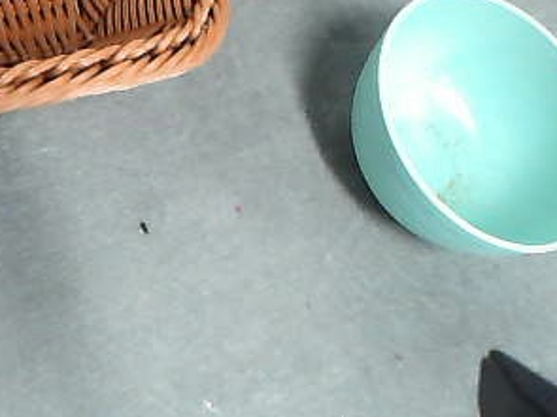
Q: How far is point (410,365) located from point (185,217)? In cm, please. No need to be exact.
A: around 12 cm
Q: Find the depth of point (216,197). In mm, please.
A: around 354 mm
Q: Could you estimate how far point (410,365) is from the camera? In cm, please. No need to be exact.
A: around 37 cm
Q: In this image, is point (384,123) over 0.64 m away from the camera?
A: no
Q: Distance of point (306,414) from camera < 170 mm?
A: no
